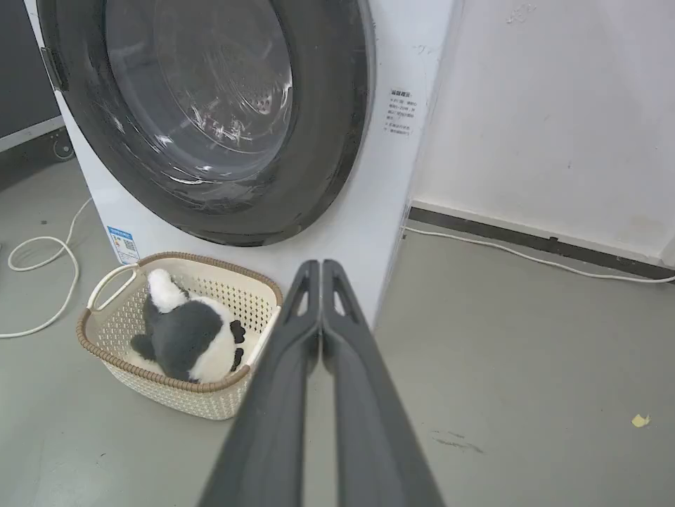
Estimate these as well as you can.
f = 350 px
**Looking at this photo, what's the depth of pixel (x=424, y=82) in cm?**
36.3 centimeters

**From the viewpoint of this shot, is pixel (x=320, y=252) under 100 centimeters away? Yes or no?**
yes

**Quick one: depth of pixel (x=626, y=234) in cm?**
90.9 centimeters

